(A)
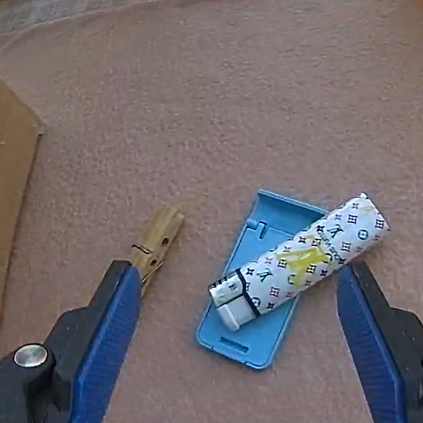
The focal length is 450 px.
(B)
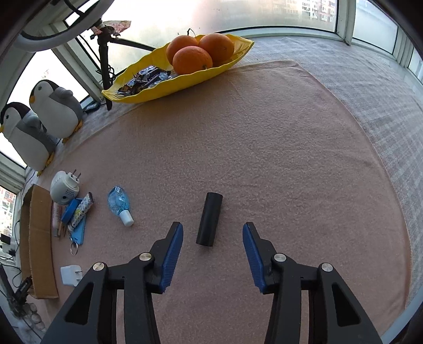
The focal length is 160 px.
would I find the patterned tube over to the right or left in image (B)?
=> left
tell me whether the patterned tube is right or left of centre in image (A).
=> right
